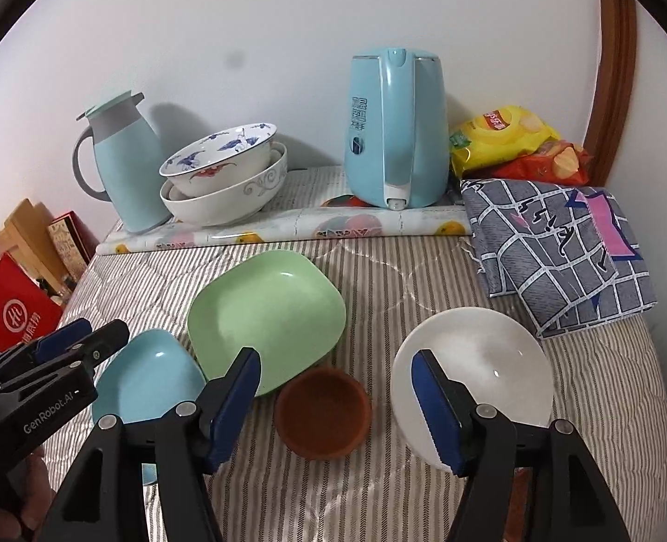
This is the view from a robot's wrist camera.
Could you estimate how much farther the spot at pixel (573, 240) is from the camera than the small brown bowl at (324, 412)?
Options: 0.025m | 0.045m
0.045m
Could you estimate how much farther the spot at pixel (260, 120) is from the camera than the spot at pixel (470, 429)?
Options: 0.355m | 0.103m | 0.191m | 0.055m
0.355m
Could you estimate how much farther the spot at pixel (237, 338) is from the camera than the white bowl at (474, 373)?
Options: 0.045m | 0.072m | 0.114m
0.072m
